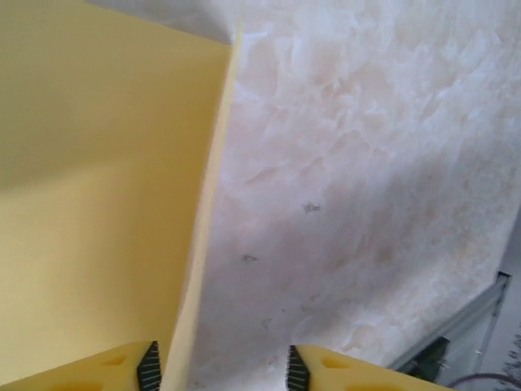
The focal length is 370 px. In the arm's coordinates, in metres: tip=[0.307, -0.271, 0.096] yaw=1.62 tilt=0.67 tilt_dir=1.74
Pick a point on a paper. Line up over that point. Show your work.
Paper: pixel (100, 100)
Where the gripper would land: (104, 252)
Gap right in the image ≈ 0.005 m
Gap up in the image ≈ 0.060 m
Image right, in the arm's axes = (cos(yaw), sin(yaw)) = (cos(1.62), sin(1.62)) = (-0.049, 0.999)
Image up, in the arm's axes = (-sin(yaw), cos(yaw)) = (-0.999, -0.049)
Move = gap right × image right + gap up × image up = 0.005 × (-0.049, 0.999) + 0.060 × (-0.999, -0.049) = (-0.060, 0.002) m
Target = tip + move = (0.307, -0.271) + (-0.060, 0.002) = (0.247, -0.269) m
Length of the move = √((-0.060)² + 0.002²) = 0.060 m
Lined up before moving (within 0.02 m)? 0.060 ≥ 0.02, so no
